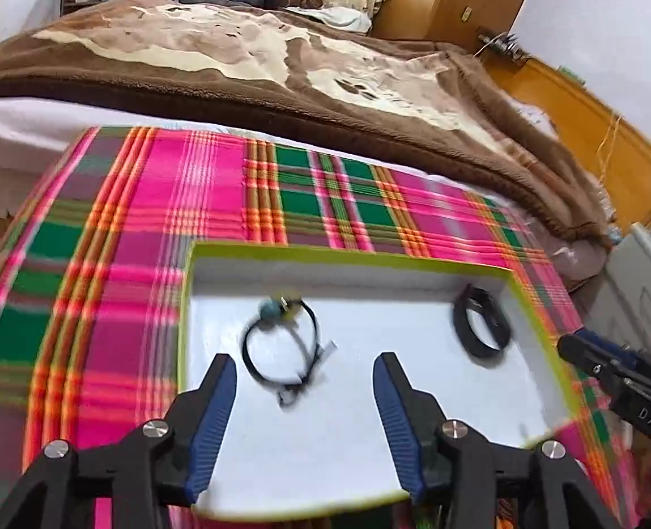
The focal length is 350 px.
Given pixel column 500, row 111 and pixel column 523, row 81, return the one closer to the camera.
Answer: Pixel column 500, row 111 is nearer the lens.
Tell me which of pixel column 510, row 401 and pixel column 140, row 2 is more distant from the lens.
Answer: Pixel column 140, row 2 is more distant.
Tell me how far into the scene pixel column 590, row 156 sits, measured from the camera.
Answer: That's 111.6 cm.
Say which is more distant from the camera: pixel column 426, row 263 or pixel column 112, row 84.
Answer: Pixel column 112, row 84, by depth.
